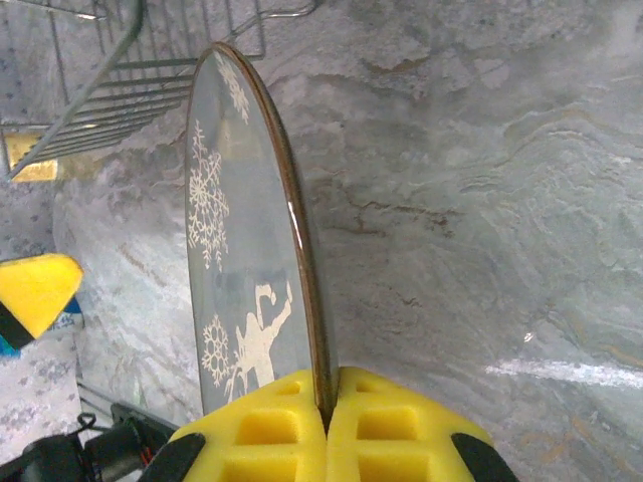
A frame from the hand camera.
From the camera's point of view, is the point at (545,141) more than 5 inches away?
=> yep
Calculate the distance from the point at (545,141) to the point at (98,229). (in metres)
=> Looks like 0.548 metres.
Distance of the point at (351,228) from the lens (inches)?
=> That's 9.3 inches.
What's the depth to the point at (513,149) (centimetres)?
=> 16.8 centimetres.
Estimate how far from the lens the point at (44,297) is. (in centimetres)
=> Somewhere near 26.3 centimetres.
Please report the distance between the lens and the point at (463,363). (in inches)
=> The depth is 7.8 inches.
